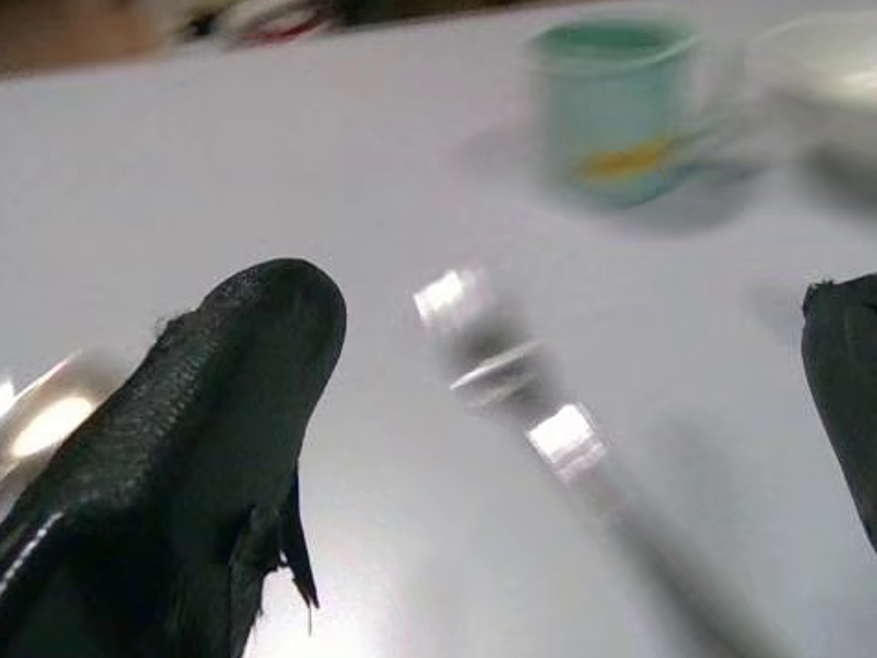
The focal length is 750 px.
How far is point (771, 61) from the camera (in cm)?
39.3
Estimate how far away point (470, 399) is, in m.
0.27
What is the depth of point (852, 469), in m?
0.09
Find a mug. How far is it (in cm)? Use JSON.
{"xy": [612, 74], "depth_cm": 33.7}
